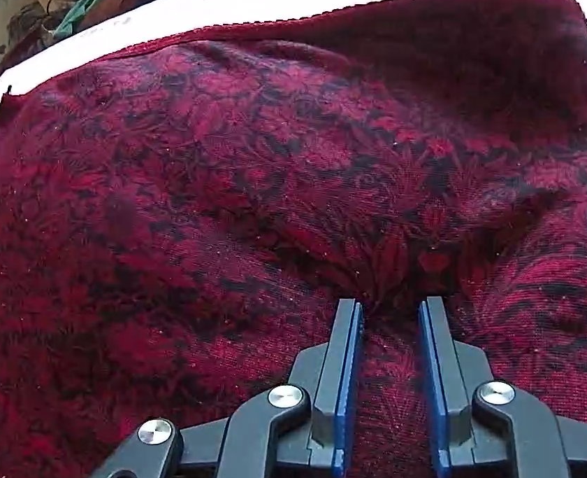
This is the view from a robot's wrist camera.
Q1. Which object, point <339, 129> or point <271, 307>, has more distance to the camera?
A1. Point <339, 129>

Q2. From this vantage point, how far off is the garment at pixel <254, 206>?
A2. 0.136 metres

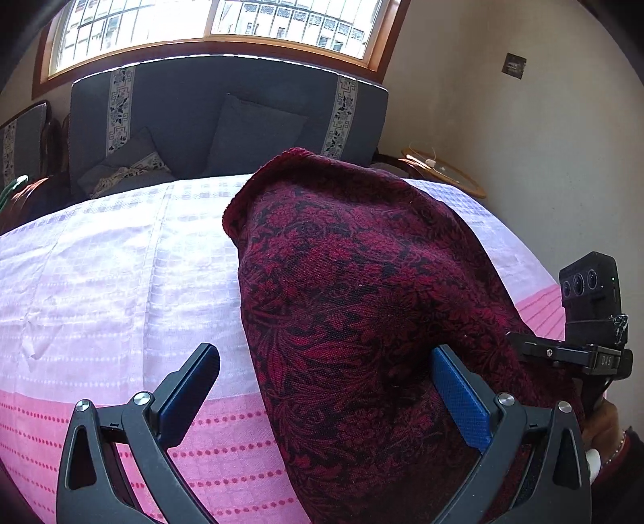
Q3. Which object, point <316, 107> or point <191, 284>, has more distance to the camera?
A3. Point <316, 107>

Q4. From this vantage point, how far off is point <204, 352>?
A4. 0.096 metres

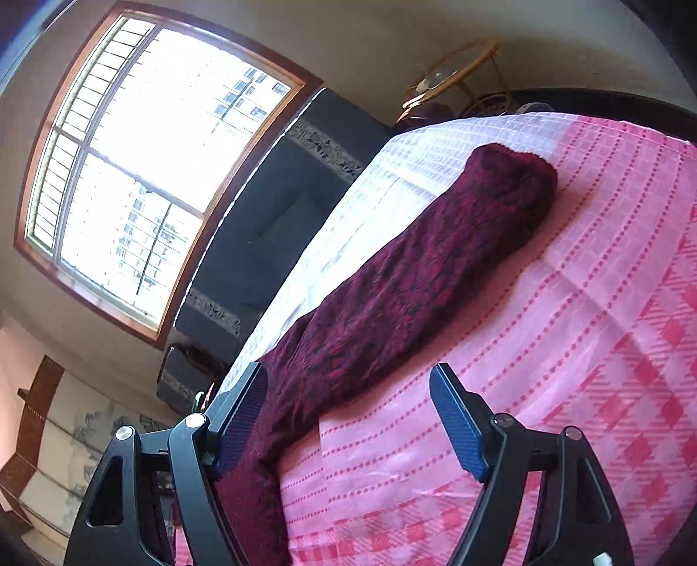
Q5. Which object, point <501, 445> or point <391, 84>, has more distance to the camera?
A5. Point <391, 84>

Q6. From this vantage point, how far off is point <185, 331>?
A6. 1.331 metres

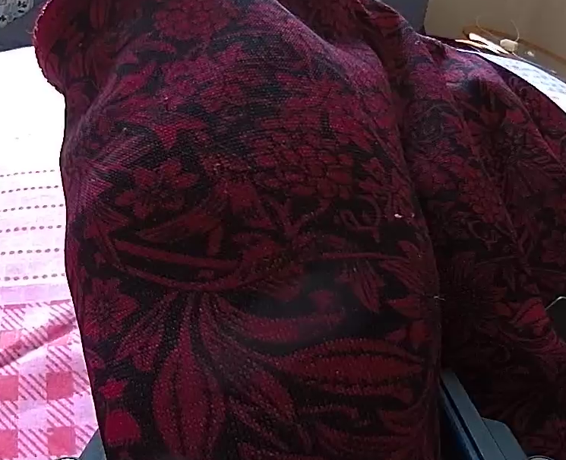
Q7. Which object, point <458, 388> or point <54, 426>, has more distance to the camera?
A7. Point <54, 426>

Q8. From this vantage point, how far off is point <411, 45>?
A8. 0.136 metres

